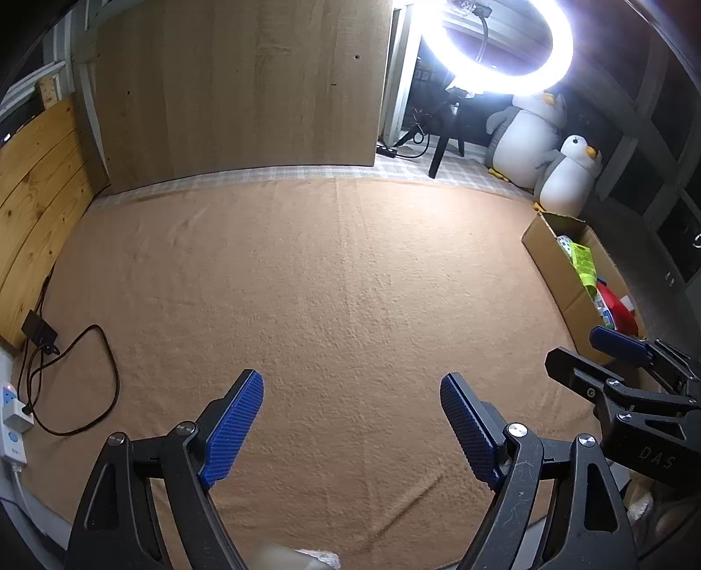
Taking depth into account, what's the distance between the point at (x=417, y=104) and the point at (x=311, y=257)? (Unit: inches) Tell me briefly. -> Estimated: 16.9 inches.
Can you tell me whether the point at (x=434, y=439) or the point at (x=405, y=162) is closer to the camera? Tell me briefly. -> the point at (x=434, y=439)
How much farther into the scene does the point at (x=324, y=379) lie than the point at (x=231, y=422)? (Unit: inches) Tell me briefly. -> My estimate is 6.3 inches.
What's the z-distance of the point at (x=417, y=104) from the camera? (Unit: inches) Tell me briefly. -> 17.9 inches, roughly.
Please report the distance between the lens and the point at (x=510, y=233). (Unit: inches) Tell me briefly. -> Roughly 15.5 inches.
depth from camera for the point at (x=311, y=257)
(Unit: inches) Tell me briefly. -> Somewhere near 12.5 inches.
